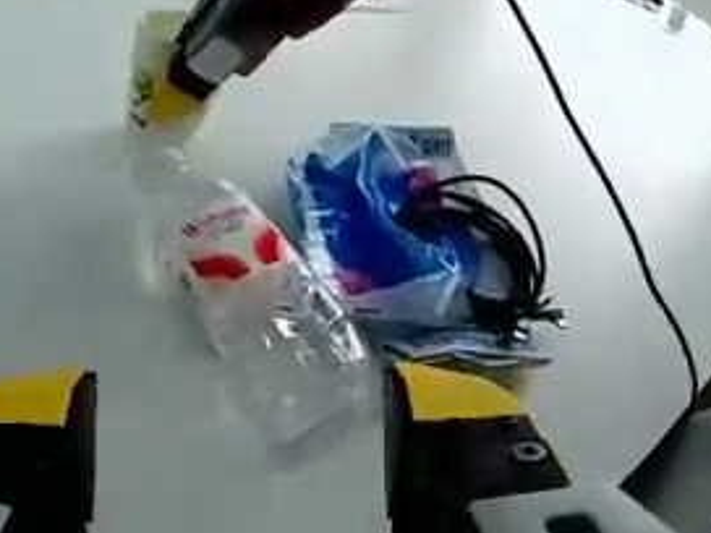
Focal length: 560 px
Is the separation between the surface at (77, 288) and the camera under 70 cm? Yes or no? yes
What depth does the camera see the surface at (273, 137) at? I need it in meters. 0.406 m
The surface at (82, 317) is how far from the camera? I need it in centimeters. 25.9 cm
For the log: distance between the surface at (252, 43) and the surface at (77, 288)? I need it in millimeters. 166 mm
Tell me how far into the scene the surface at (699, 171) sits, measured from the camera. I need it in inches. 24.4 in
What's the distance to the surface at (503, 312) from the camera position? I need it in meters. 0.321 m
